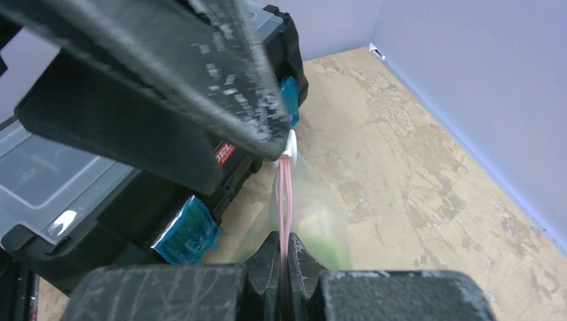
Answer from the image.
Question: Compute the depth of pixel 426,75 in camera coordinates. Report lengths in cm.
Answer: 59.5 cm

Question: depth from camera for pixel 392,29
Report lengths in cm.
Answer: 65.0 cm

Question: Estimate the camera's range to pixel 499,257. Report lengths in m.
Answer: 0.418 m

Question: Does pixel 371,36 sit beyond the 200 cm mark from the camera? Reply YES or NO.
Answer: NO

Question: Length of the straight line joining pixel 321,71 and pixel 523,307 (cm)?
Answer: 53.8 cm

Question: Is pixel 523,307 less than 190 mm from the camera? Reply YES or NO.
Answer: NO

